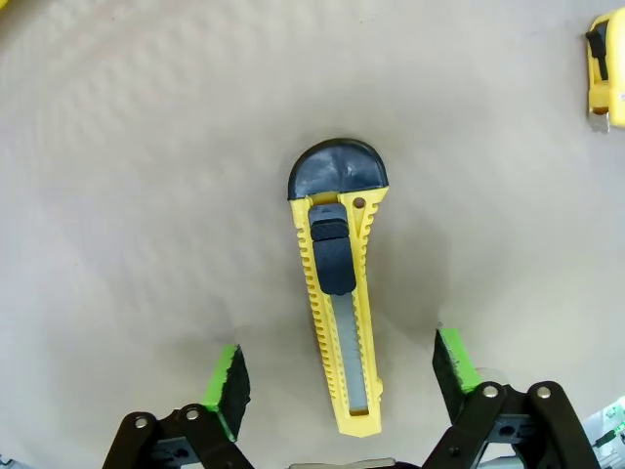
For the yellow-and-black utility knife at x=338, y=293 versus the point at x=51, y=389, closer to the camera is the yellow-and-black utility knife at x=338, y=293.
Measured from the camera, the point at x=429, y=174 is 13.1 centimeters away.
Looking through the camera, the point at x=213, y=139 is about 13.6 centimeters away.
